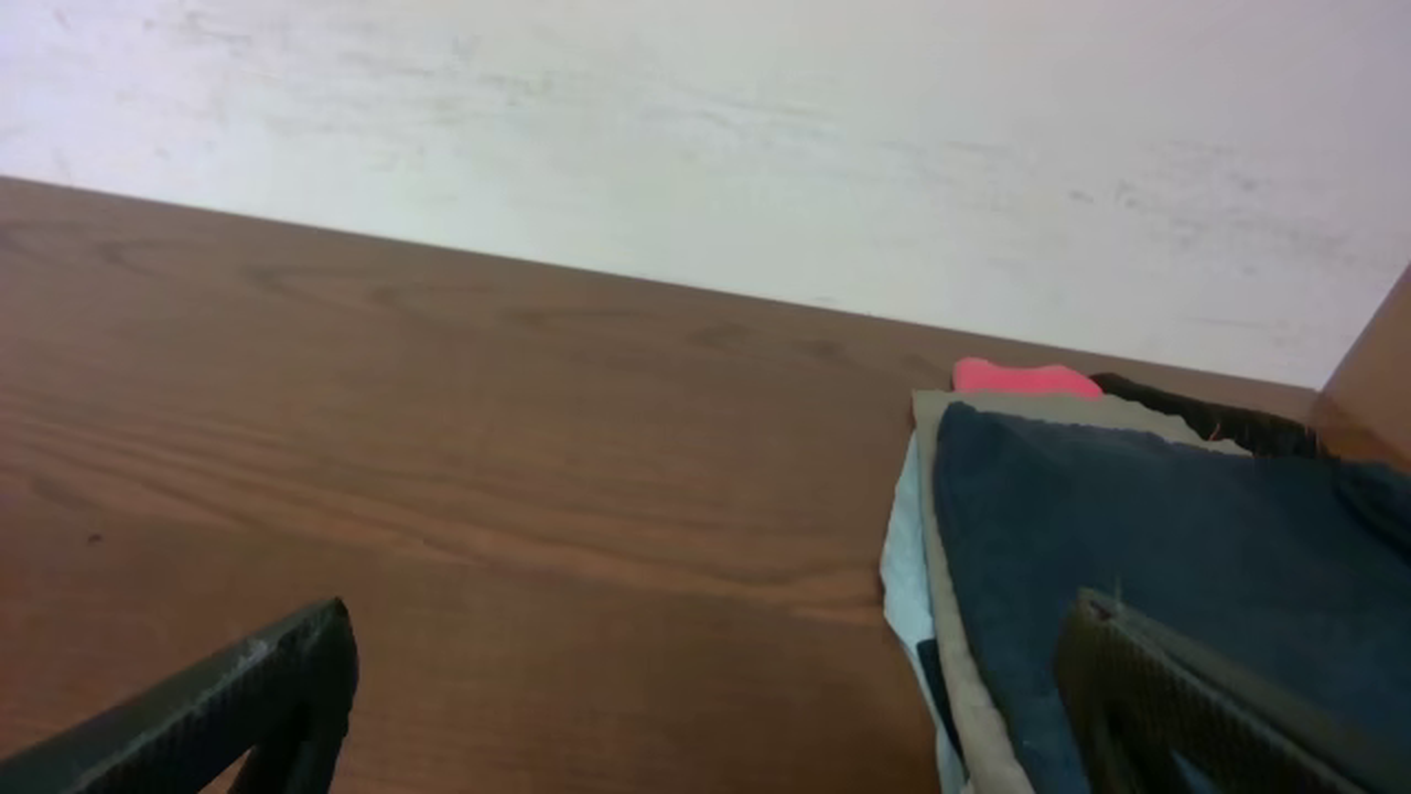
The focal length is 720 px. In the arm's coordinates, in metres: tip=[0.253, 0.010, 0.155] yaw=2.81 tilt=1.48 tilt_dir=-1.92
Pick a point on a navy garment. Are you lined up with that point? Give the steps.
Navy garment: pixel (1246, 548)
Going straight down, the gripper lands: below the picture
Offset right in the picture ≈ 0.292 m
Offset up in the picture ≈ 0.207 m
Picture right, in the arm's axes = (cos(yaw), sin(yaw)) = (cos(2.81), sin(2.81)) = (-0.946, 0.326)
Picture up, in the arm's axes = (-sin(yaw), cos(yaw)) = (-0.326, -0.946)
Move = offset right · picture right + offset up · picture up = 0.292 · (-0.946, 0.326) + 0.207 · (-0.326, -0.946) = (-0.344, -0.101) m
Goal = tip + move = (0.253, 0.010) + (-0.344, -0.101) = (-0.091, -0.091) m
Length of the move = √((-0.344)² + (-0.101)²) = 0.359 m
Lined up (within 0.02 m)? 0.359 ≥ 0.02, so no
